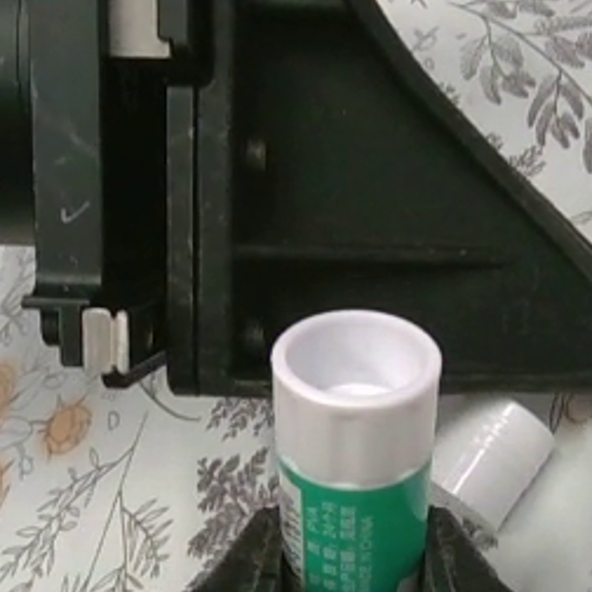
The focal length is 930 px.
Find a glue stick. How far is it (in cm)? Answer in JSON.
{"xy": [353, 374], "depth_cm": 10.6}
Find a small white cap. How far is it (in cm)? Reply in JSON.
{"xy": [494, 447], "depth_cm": 16.8}
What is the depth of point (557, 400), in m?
0.184
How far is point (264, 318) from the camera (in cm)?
15.9
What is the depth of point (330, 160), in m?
0.154
